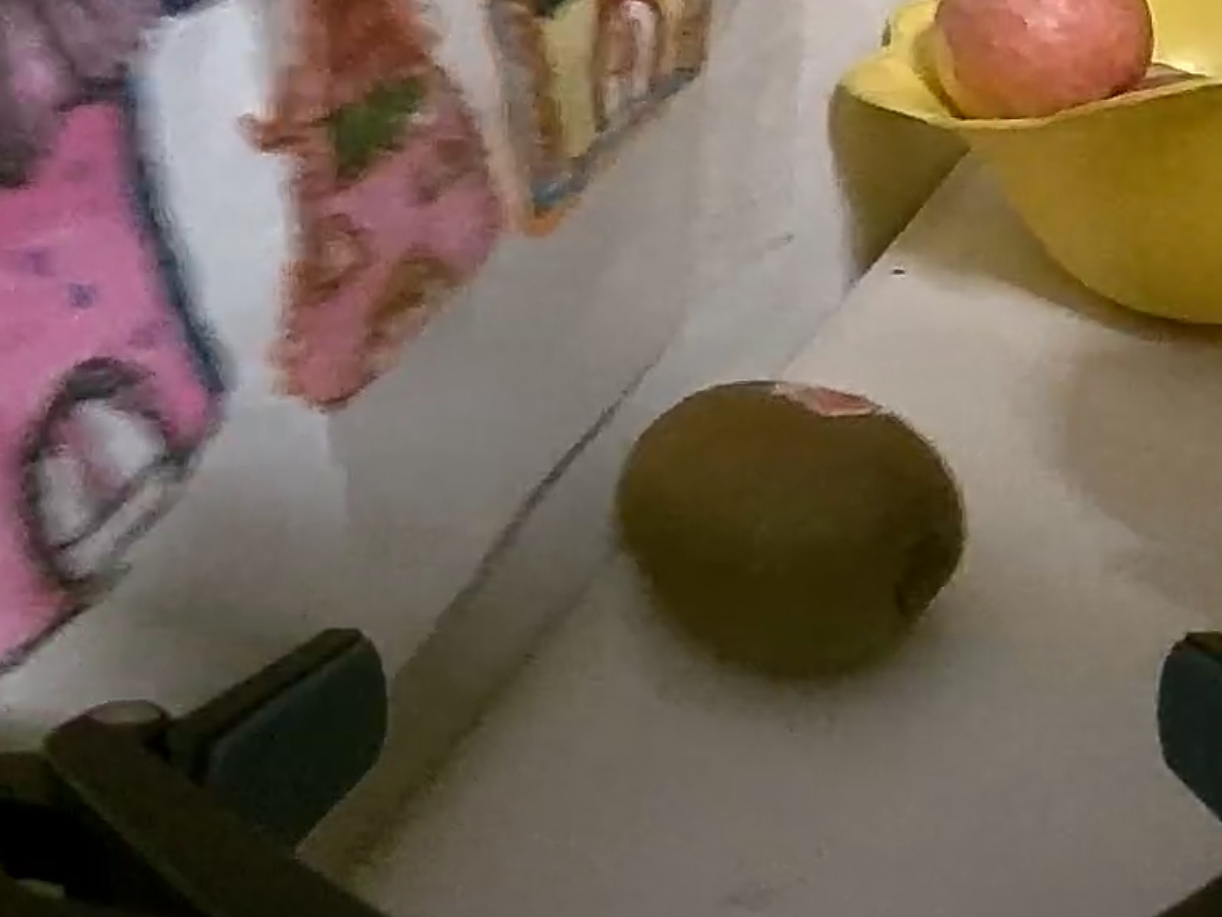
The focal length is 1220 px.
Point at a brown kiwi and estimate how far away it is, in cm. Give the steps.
Location: (788, 532)
Opposite edges: (634, 448), (930, 604)
Size in the image = sqrt((930 - 634)^2 + (604 - 448)^2) = 335 px
Actual size: about 6.1 cm
Distance from the camera = focal length * actual size / size in the image = 1220 * 6.1 / 335 = 22.2 cm
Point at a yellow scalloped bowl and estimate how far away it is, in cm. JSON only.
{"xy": [1221, 229], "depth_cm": 27.6}
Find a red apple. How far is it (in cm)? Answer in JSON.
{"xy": [1041, 25], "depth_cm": 30.9}
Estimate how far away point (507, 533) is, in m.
0.211
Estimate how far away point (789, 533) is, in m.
0.205
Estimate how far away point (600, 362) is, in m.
0.229
